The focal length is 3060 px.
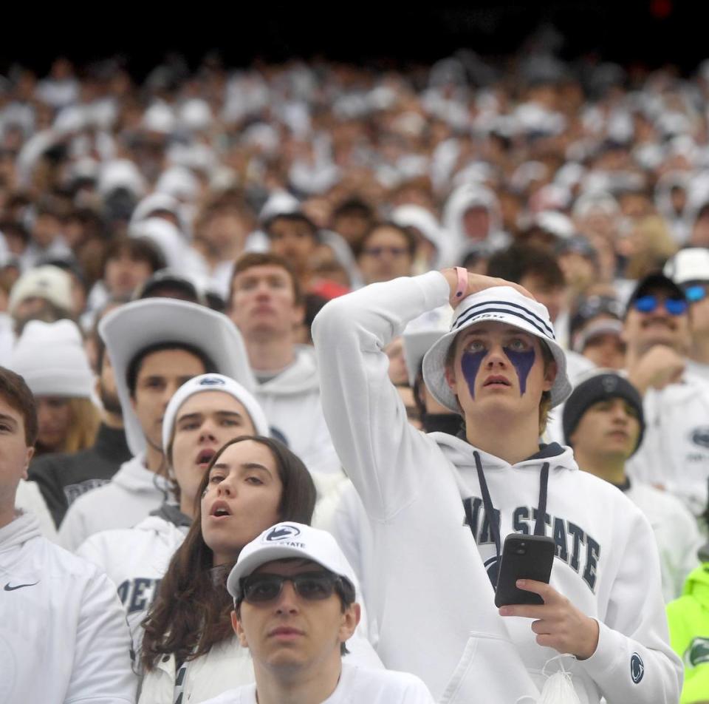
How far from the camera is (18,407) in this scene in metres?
9.48

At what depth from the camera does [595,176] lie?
32844mm

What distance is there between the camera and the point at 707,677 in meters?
9.44

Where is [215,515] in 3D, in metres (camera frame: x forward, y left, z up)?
(9.38, 0.43, -0.50)

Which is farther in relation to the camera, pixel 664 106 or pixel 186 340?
pixel 664 106

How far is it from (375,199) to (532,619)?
20.8 m

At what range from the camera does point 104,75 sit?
155 feet

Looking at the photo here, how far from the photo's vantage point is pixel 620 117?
42.1m

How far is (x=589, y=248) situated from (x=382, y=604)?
1169cm

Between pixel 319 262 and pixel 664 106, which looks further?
pixel 664 106

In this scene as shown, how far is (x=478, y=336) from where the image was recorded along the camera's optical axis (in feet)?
30.2

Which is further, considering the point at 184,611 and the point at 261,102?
the point at 261,102

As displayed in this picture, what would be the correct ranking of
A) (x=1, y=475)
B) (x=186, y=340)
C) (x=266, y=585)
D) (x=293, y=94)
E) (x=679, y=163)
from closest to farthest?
(x=266, y=585) < (x=1, y=475) < (x=186, y=340) < (x=679, y=163) < (x=293, y=94)

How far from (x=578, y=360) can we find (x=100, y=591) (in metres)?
6.31

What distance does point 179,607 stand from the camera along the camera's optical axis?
9.33m

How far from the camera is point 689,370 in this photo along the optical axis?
656 inches

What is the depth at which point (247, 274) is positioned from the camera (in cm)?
1537

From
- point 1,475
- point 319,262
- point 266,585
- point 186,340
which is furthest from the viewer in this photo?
point 319,262

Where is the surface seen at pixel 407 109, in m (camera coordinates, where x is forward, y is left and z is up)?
(41.03, -0.71, 3.24)

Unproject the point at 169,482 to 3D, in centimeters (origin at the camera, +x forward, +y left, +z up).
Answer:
(1167, 70, -50)

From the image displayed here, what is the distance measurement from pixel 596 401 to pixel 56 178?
1986 centimetres

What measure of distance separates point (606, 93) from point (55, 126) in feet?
34.1

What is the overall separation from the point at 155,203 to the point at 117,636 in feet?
59.1
